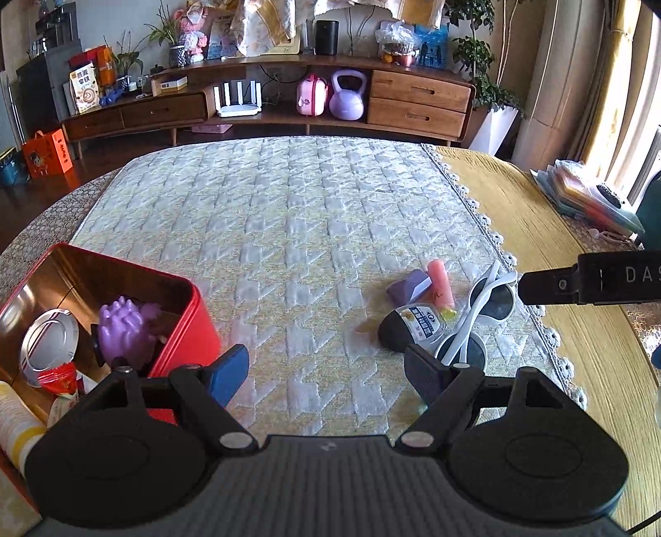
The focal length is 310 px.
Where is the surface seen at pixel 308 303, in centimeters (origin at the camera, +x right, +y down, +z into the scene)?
(-1.5, 2.3, 25.1)

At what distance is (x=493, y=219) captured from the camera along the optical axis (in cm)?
35.5

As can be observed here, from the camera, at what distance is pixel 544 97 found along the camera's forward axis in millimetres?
1116

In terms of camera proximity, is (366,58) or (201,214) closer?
(201,214)

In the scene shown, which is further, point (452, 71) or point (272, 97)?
point (272, 97)

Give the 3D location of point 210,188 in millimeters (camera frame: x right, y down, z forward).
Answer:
(-150, -111, 366)

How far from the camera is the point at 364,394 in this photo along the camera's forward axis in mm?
200

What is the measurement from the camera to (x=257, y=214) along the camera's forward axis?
0.331 meters

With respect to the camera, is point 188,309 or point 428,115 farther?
point 428,115

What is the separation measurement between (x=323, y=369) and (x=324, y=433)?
4.7 cm

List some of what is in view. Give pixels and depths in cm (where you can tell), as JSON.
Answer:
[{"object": "small bottle", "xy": [417, 326], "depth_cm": 22.1}, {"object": "white-and-yellow tube", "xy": [16, 428]}, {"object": "purple moulded toy", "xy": [123, 329], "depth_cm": 16.5}, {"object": "red tin", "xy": [194, 326], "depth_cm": 17.4}]

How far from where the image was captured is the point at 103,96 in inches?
53.61

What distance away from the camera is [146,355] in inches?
6.89

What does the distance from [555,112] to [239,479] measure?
1828 millimetres

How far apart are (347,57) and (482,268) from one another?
155.4 cm

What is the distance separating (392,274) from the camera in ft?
0.912

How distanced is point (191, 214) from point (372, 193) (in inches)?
8.59

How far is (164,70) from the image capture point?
4.179 feet
